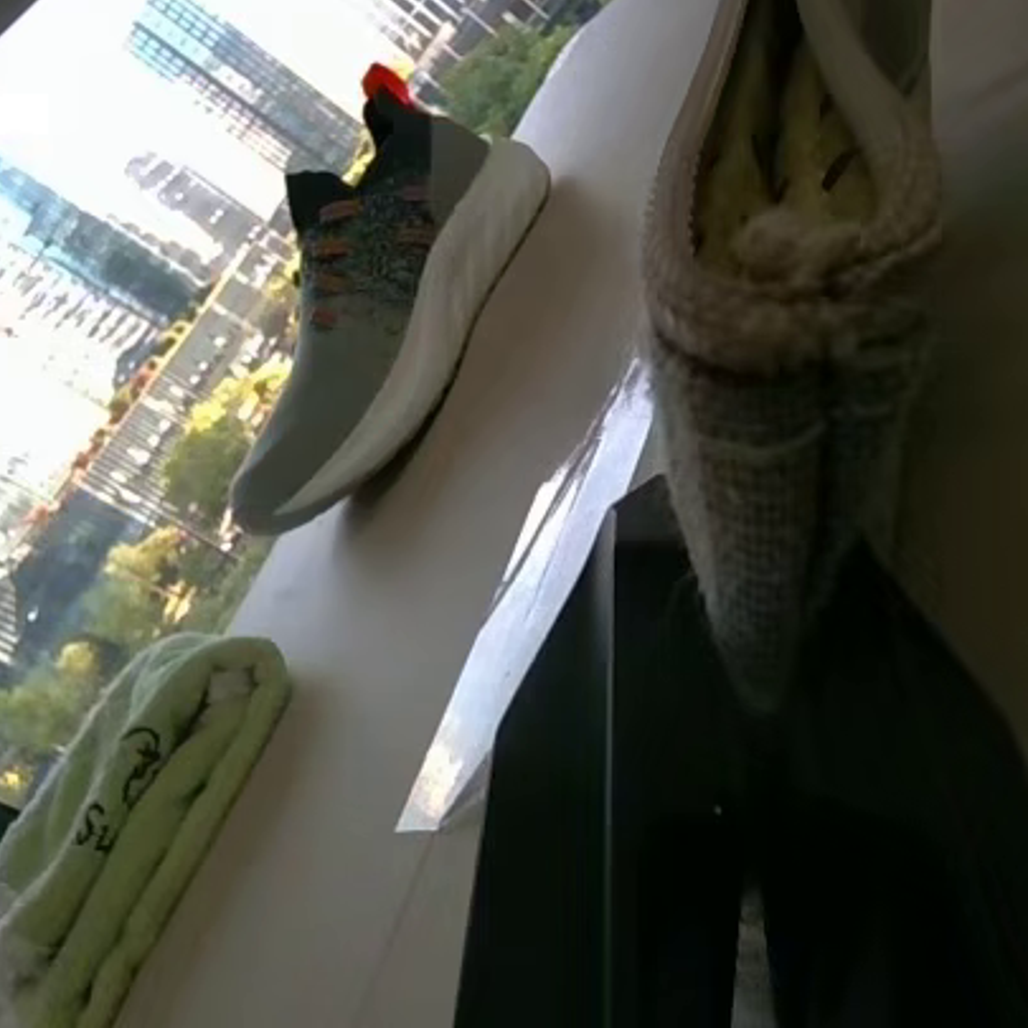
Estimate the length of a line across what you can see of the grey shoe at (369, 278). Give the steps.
Real size ~ 22.9 cm
Opposite edges: (241, 526), (450, 122)
Size in pixels = sqrt((450 - 241)**2 + (526 - 122)**2) = 455 px
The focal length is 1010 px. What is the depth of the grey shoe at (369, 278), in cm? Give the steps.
Depth = focal length * real size / size in pixels = 1010 * 22.9 / 455 = 50.8 cm
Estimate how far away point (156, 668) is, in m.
0.410
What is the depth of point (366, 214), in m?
0.486
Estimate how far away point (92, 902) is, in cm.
35.5
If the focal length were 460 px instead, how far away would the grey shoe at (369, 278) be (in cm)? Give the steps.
Depth = focal length * real size / size in pixels = 460 * 22.9 / 455 = 23.2 cm
